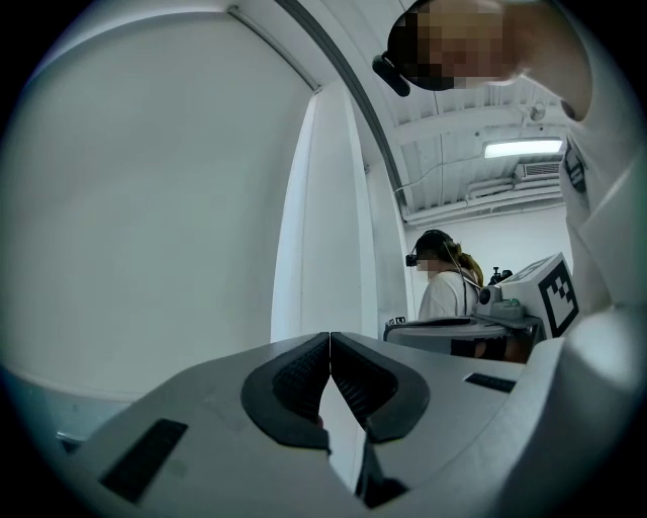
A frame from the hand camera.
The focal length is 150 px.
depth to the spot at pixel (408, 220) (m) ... 2.021
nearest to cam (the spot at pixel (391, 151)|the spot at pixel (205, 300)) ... spot at pixel (205, 300)
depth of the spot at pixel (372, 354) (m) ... 0.067
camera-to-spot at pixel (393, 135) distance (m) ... 1.018
